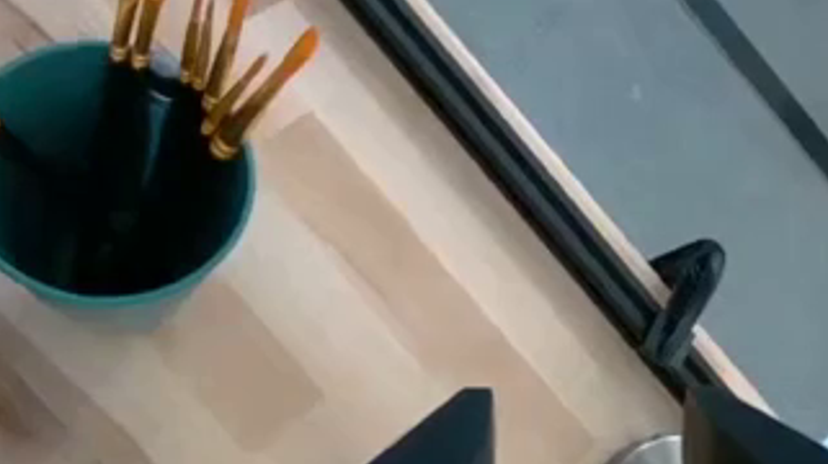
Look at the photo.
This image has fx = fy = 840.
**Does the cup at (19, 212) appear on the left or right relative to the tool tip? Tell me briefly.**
Going by the photo, left.

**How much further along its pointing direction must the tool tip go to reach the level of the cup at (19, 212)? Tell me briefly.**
Something like 17.4 cm.

